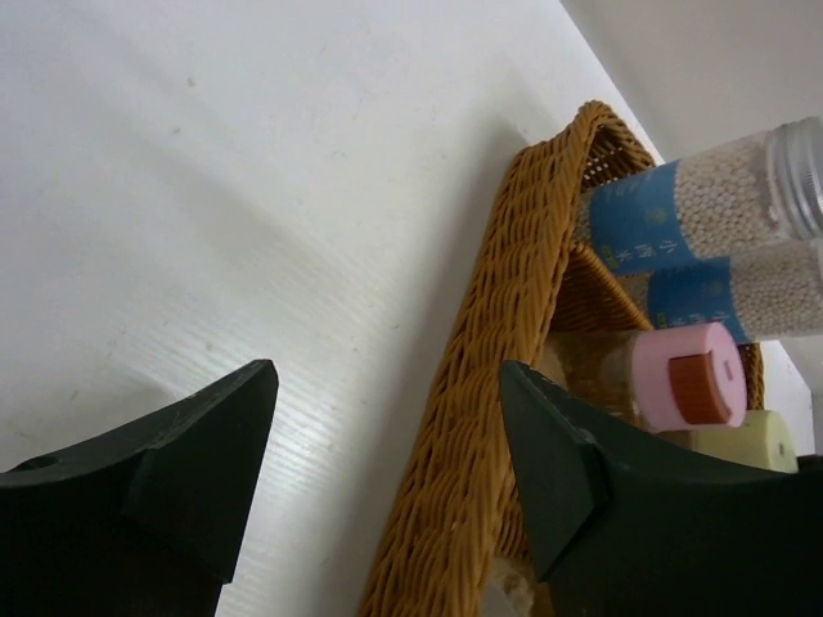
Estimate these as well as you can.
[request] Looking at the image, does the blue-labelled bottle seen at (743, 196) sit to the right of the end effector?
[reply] Yes
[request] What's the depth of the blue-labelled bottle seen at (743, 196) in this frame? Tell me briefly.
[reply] Roughly 0.240 metres from the viewpoint.
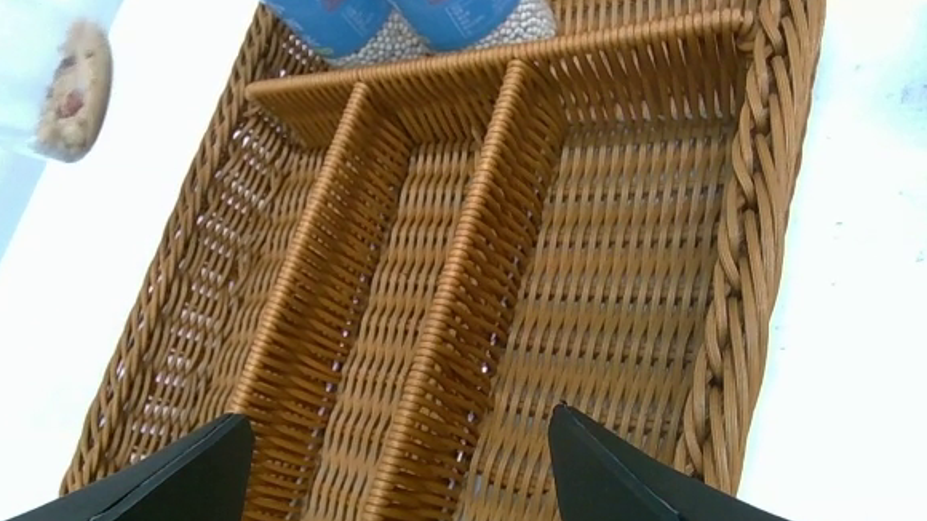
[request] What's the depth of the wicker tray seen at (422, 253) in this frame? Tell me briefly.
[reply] Roughly 0.309 metres from the viewpoint.
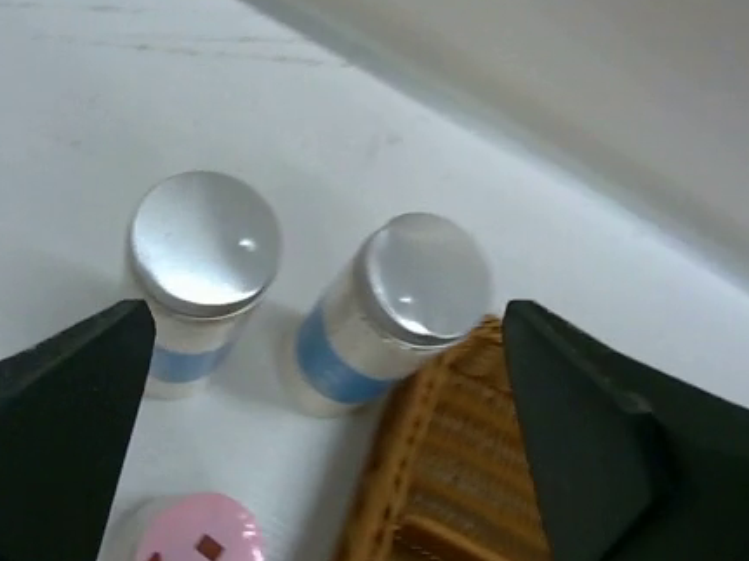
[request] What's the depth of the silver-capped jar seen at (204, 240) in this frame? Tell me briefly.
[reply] Roughly 0.255 metres from the viewpoint.
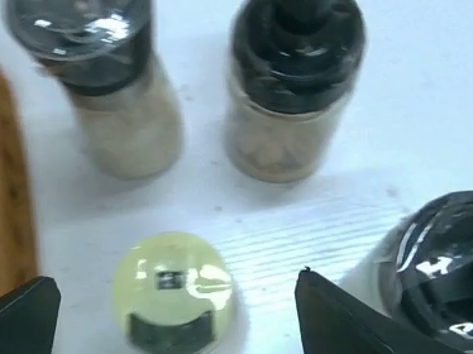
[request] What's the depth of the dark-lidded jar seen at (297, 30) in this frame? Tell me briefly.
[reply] Roughly 0.197 metres from the viewpoint.
